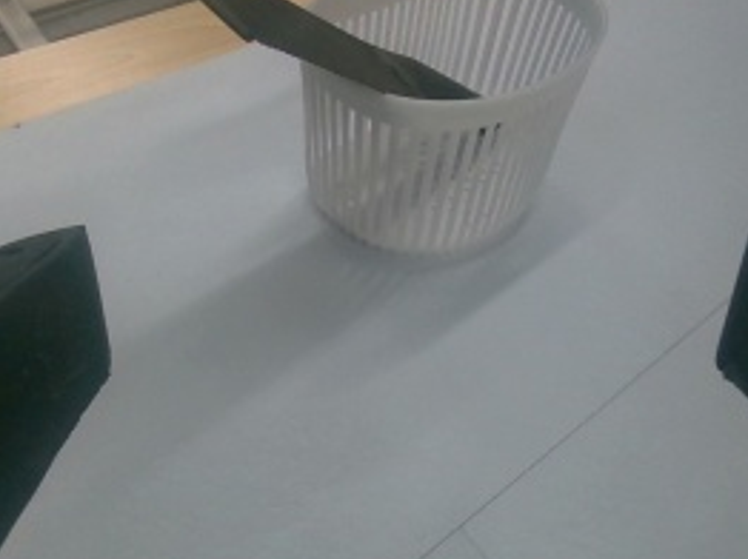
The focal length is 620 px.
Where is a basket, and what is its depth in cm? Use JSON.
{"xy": [441, 121], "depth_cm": 22.1}
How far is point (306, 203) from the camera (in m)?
0.312
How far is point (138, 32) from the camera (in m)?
0.425
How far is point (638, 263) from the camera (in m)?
0.307
